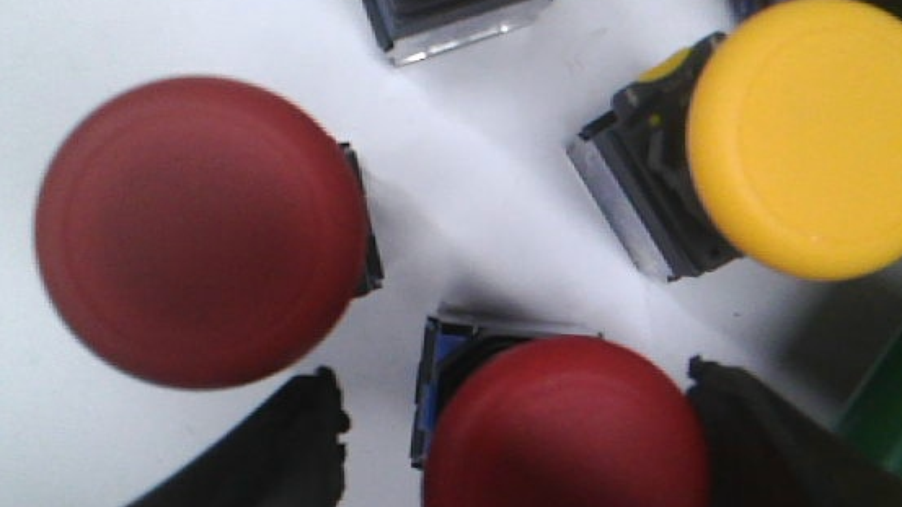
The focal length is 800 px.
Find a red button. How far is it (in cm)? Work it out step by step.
Position in the image: (203, 230)
Edge pixels: (201, 79), (201, 387)
Span in pixels = 387 - 79 = 308 px
True span ≈ 3.7 cm
Distance = focal length · true span / span in pixels = 800 · 3.7 / 308 = 9.6 cm
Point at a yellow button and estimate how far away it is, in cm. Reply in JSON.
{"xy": [826, 121], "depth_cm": 10.7}
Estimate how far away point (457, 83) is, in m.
0.176
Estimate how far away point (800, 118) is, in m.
0.106
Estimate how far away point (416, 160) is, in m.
0.174
